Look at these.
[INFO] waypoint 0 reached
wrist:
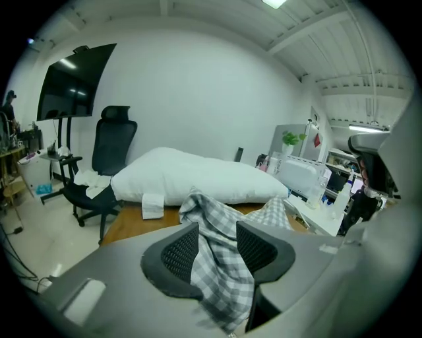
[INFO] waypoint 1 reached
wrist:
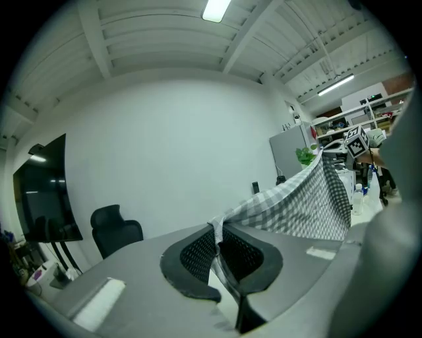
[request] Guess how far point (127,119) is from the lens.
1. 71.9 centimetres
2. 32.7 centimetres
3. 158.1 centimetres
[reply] 1
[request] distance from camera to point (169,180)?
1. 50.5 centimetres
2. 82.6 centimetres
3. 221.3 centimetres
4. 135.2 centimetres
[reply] 2
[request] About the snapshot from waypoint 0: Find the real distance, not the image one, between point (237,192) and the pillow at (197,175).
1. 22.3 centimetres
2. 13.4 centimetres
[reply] 2
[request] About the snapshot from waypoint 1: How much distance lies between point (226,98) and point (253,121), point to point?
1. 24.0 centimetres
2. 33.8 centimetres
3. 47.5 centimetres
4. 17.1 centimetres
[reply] 3
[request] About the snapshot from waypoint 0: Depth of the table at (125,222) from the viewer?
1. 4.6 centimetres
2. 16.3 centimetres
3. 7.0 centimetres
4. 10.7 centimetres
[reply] 2
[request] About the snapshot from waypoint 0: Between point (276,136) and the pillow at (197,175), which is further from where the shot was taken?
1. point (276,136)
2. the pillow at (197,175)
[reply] 1
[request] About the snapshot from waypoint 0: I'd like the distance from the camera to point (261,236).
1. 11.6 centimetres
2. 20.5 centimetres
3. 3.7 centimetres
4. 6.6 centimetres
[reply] 4
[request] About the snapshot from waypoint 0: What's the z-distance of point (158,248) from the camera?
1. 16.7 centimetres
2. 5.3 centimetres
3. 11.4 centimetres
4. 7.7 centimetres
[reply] 2
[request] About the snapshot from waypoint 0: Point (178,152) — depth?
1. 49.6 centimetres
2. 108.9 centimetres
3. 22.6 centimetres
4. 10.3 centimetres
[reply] 1
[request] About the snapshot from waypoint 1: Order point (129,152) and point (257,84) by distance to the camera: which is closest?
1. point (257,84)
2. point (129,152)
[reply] 2
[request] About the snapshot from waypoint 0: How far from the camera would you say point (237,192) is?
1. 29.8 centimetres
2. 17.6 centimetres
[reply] 1
